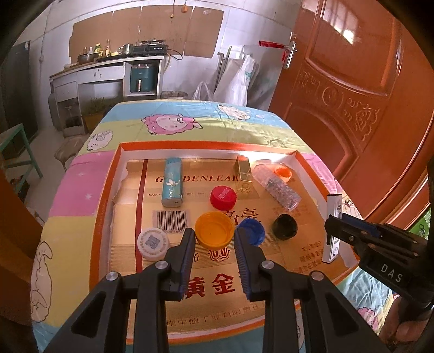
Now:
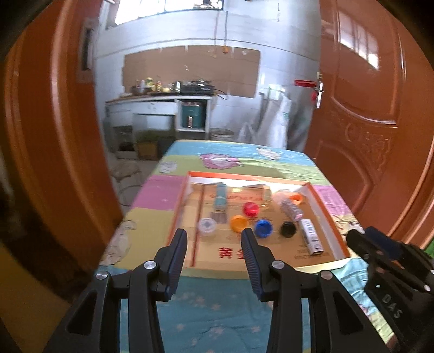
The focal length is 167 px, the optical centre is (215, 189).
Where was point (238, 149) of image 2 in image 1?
[194, 107]
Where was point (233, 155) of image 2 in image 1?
[187, 115]
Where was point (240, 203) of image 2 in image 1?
[205, 189]
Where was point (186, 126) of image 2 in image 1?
[135, 90]
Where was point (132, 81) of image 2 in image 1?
[80, 50]
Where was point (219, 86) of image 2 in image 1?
[174, 46]
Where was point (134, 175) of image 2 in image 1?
hidden
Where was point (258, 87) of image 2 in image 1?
[218, 47]
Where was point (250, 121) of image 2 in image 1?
[207, 81]
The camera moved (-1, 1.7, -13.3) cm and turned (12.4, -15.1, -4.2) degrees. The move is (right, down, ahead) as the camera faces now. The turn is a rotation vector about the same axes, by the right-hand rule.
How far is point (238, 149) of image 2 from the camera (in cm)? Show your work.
In image 1: (194, 107)
Lens distortion: too large to triangulate
Estimated depth ≈ 58.2 cm
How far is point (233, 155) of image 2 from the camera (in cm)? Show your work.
In image 1: (187, 115)
Lens distortion: too large to triangulate
Estimated depth ≈ 53.2 cm
